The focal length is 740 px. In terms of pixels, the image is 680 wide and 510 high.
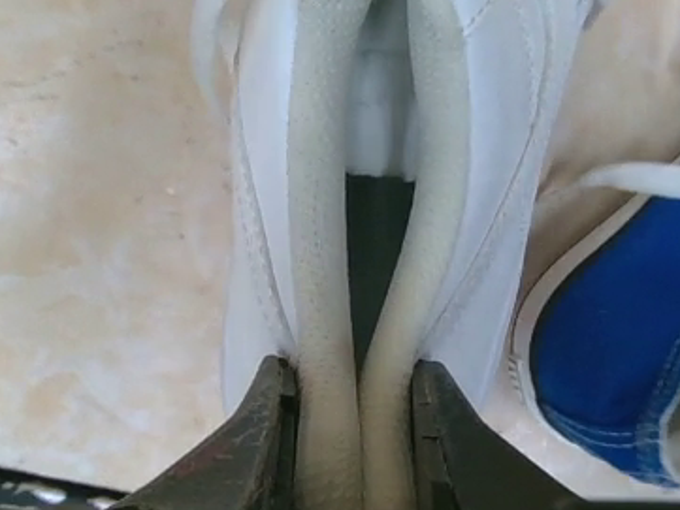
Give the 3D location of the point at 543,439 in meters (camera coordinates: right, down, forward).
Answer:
(0.077, 0.069, 0.270)

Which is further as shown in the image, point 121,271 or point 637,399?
point 121,271

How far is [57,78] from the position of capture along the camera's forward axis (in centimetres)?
26.7

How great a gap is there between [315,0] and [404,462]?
8.7 cm

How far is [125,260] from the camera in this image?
0.270 metres

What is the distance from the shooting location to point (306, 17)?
0.143 meters

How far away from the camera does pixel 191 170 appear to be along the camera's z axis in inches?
10.52

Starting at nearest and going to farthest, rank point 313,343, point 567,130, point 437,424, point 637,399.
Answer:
point 437,424 < point 313,343 < point 637,399 < point 567,130

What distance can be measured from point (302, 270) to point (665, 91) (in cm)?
18.5

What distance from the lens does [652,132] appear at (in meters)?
0.261

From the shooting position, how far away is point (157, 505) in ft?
0.267

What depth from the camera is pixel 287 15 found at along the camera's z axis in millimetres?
145

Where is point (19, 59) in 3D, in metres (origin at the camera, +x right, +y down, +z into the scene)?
(-0.111, -0.068, 0.267)

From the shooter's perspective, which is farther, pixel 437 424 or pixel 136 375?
pixel 136 375

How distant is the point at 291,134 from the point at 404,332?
0.142 ft

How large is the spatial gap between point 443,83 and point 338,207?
0.104 ft

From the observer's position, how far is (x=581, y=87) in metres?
0.261

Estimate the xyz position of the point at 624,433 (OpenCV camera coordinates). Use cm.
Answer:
(7.4, 4.7, 18.6)

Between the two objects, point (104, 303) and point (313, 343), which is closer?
point (313, 343)

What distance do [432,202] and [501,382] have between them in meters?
0.144

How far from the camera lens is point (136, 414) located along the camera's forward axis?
273 millimetres

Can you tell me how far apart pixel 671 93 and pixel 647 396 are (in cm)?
12.3

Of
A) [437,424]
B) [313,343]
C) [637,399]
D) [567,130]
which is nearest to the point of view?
[437,424]
